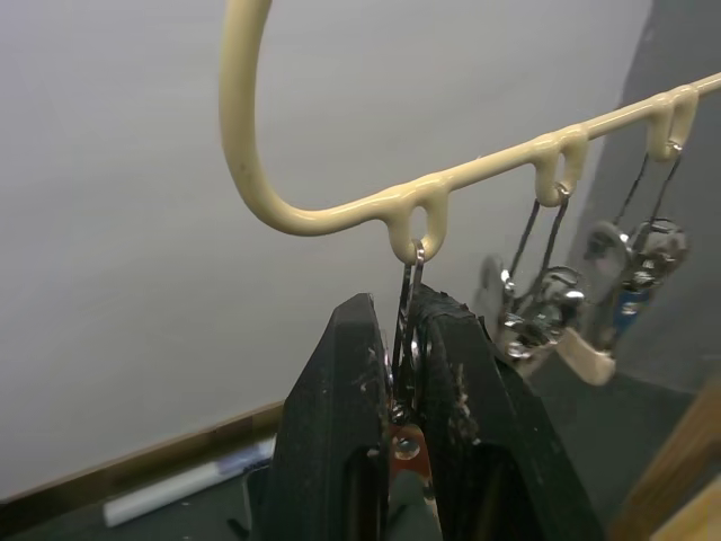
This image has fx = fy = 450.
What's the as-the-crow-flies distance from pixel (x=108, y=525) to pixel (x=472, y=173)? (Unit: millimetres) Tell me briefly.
Straight-line distance, pixel (x=108, y=525) to pixel (x=472, y=173): 1065 mm.
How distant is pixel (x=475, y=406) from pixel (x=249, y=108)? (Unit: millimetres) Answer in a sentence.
The straight-line distance between pixel (x=249, y=108) and pixel (x=475, y=406) is 55 mm.
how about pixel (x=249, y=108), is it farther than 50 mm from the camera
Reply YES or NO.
YES
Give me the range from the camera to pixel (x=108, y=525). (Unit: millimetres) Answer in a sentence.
The z-distance from the camera to pixel (x=108, y=525) is 863 mm.
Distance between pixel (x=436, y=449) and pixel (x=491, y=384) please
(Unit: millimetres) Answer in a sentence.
From pixel (x=436, y=449) to pixel (x=491, y=384) it is 14 mm.
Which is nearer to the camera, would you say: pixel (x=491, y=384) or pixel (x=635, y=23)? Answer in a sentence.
Of pixel (x=491, y=384) and pixel (x=635, y=23), nearest the camera position is pixel (x=491, y=384).
